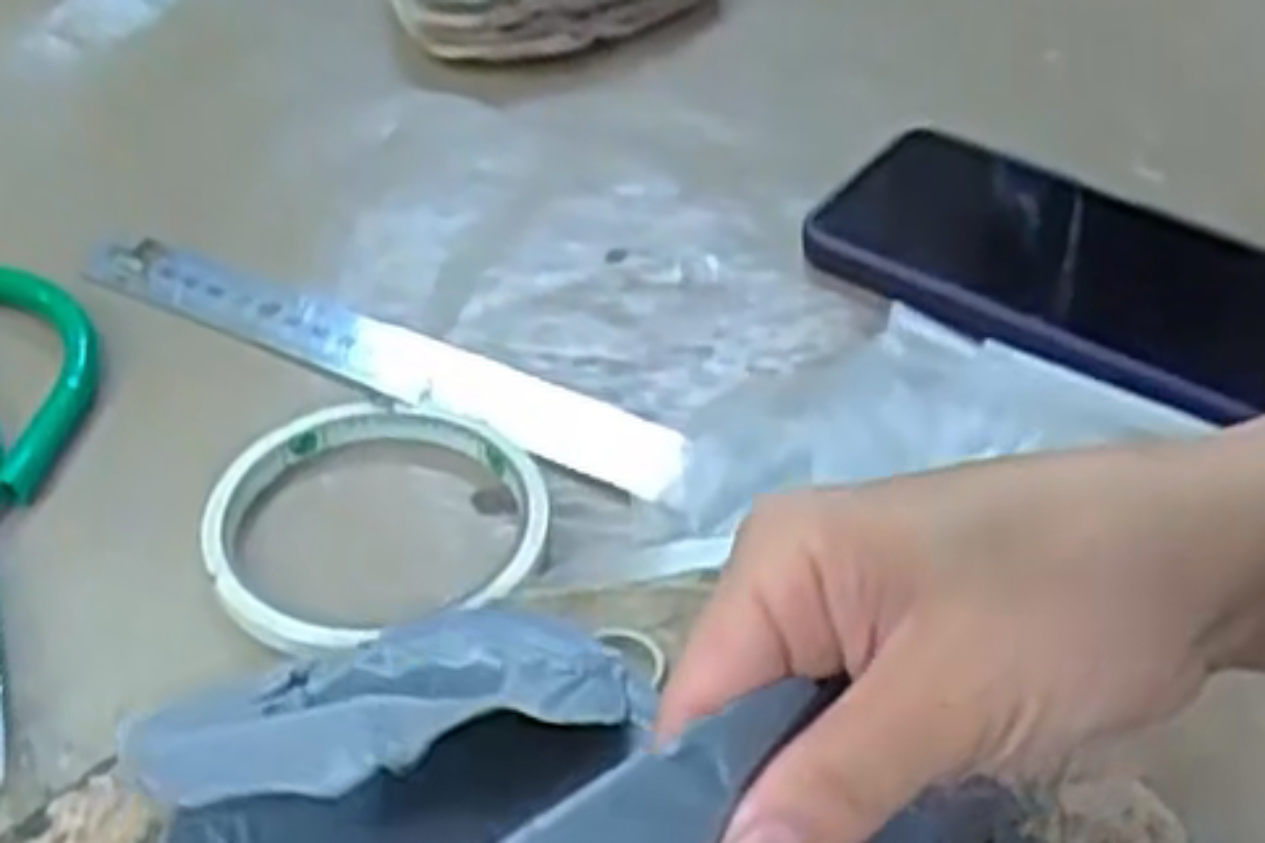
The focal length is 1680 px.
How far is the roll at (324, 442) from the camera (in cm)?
44.1
